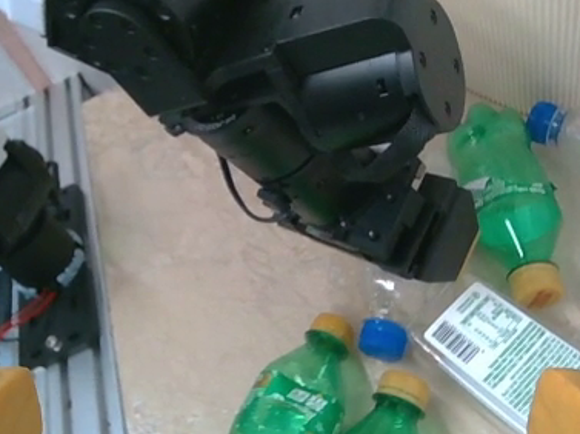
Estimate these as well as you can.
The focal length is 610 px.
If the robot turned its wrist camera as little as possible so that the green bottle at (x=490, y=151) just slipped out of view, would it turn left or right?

left

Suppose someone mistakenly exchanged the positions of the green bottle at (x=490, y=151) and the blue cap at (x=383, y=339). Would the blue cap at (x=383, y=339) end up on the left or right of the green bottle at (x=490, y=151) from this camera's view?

right

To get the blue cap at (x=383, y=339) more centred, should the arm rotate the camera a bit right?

yes

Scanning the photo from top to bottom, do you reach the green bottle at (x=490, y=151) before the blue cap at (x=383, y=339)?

yes

